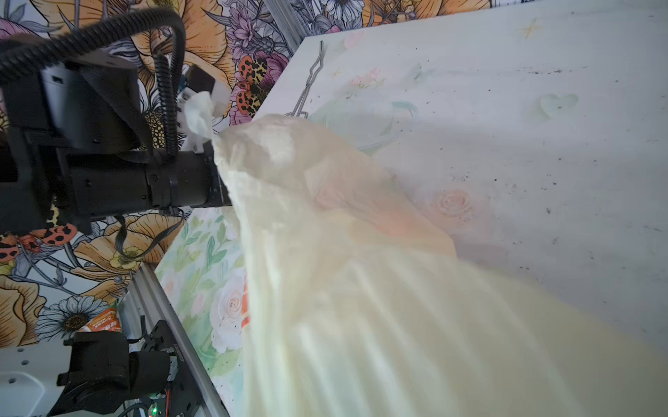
Of the surface at (523, 266) and the surface at (291, 82), the lower depth value goes to the surface at (523, 266).
Between the surface at (206, 343) and the surface at (437, 207), the one that comes first in depth is the surface at (437, 207).
Taking depth into account, the surface at (437, 207) and the surface at (220, 390) are 28.9 centimeters apart.
Between the surface at (220, 390) and the surface at (498, 191), the lens is nearest to the surface at (220, 390).
The z-distance from the camera to the surface at (278, 75) is 70.6 centimeters.
